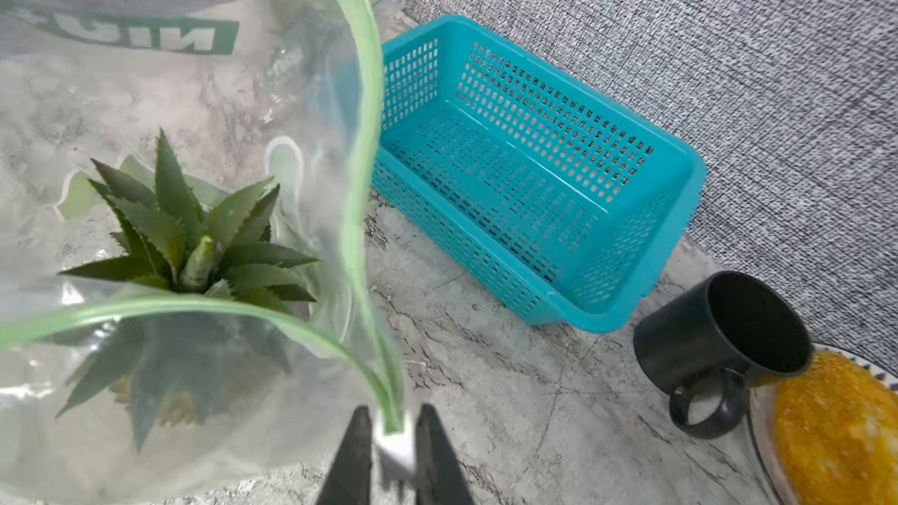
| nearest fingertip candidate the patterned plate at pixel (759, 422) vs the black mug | The black mug |
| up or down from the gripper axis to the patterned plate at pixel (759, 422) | Down |
